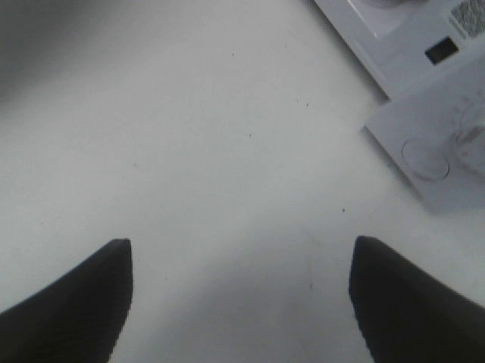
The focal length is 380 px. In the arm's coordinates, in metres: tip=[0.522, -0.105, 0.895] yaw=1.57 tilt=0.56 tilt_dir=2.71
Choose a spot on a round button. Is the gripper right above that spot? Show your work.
Round button: pixel (428, 164)
Where the gripper would land: (181, 239)
Gap right in the image ≈ 0.161 m
Gap up in the image ≈ 0.052 m
Image right, in the arm's axes = (cos(yaw), sin(yaw)) = (cos(1.57), sin(1.57)) = (0.001, 1.000)
Image up, in the arm's axes = (-sin(yaw), cos(yaw)) = (-1.000, 0.001)
Move = gap right · image right + gap up · image up = 0.161 · (0.001, 1.000) + 0.052 · (-1.000, 0.001) = (-0.052, 0.161) m
Goal = tip + move = (0.522, -0.105) + (-0.052, 0.161) = (0.470, 0.056) m
Length of the move = √((-0.052)² + 0.161²) = 0.169 m
Lined up (within 0.02 m)? 0.169 ≥ 0.02, so no
